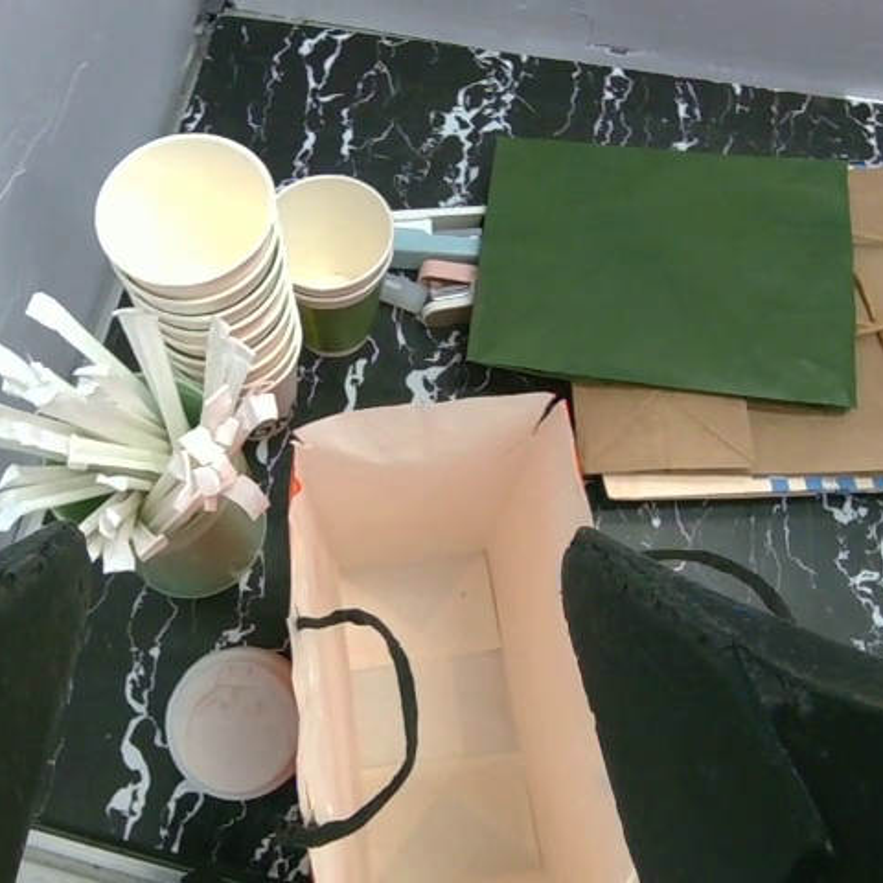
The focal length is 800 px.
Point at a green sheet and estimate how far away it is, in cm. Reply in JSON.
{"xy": [666, 258], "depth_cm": 59.1}
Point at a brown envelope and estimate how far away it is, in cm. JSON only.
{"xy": [650, 431], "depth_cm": 55.5}
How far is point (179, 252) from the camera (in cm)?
38.3
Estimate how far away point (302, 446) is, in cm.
32.9
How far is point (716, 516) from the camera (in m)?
0.570
